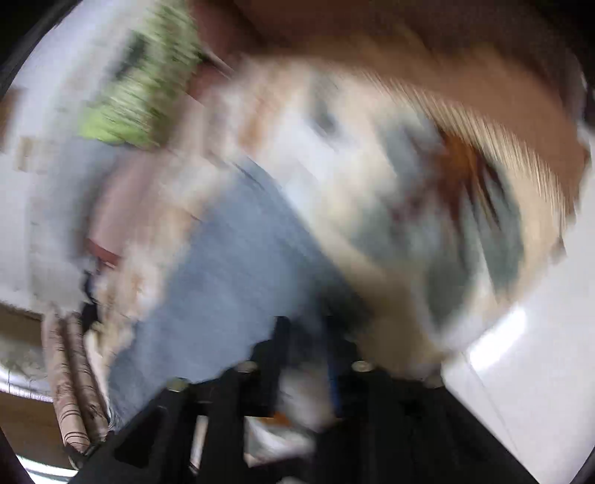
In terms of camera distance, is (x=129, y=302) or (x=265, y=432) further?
(x=129, y=302)

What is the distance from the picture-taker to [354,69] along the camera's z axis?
0.15 m

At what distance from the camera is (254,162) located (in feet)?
0.69

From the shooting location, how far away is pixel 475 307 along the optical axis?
0.09m

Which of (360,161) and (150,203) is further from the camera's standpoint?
(150,203)

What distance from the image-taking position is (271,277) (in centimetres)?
16.2

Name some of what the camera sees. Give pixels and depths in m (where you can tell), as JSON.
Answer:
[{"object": "pants", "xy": [230, 261], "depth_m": 0.195}, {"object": "green patterned cushion", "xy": [141, 86]}]

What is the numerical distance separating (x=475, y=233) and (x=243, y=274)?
0.533 ft

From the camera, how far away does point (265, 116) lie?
0.23 metres

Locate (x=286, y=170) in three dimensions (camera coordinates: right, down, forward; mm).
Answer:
(-13, -75, 179)

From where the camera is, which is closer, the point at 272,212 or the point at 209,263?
the point at 272,212

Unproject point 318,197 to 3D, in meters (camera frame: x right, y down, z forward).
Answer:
(0.012, -0.043, 0.151)

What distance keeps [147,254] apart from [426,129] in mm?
483

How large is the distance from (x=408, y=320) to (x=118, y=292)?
0.76m

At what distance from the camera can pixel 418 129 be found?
112 mm

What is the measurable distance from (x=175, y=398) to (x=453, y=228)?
0.465 ft

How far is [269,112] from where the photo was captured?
0.22 m

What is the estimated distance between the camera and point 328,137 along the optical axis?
158 millimetres
